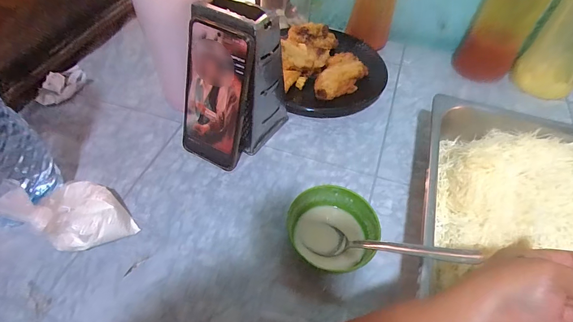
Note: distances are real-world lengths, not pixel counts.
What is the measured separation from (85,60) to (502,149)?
0.602 metres

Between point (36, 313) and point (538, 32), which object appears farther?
point (538, 32)

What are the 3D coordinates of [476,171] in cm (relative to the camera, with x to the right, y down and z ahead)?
(21.0, 1.2, 36.9)

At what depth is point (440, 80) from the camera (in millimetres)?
561

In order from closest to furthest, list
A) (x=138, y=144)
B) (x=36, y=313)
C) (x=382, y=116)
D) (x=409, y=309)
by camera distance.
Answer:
(x=409, y=309) → (x=36, y=313) → (x=138, y=144) → (x=382, y=116)

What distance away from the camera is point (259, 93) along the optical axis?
387mm

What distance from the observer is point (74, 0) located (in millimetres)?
508

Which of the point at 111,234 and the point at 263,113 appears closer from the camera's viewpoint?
the point at 111,234

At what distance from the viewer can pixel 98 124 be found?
0.455 meters

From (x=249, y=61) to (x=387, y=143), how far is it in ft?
0.751

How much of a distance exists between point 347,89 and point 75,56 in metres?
0.419

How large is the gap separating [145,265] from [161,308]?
1.99 inches

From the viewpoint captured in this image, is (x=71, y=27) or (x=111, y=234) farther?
(x=71, y=27)

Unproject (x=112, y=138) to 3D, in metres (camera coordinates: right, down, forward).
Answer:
(-0.231, -0.030, 0.442)

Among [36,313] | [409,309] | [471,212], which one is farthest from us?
[471,212]

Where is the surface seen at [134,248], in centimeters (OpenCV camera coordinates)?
(-16.0, 9.2, 35.0)

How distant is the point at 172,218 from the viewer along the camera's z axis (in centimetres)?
37.6

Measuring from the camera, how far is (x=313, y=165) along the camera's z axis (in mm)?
434

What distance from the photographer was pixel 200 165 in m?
0.426

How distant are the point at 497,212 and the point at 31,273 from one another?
1.561ft

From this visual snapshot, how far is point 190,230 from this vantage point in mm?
371

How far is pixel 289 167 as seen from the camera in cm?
43.1

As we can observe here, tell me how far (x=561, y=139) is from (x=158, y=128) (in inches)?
20.50
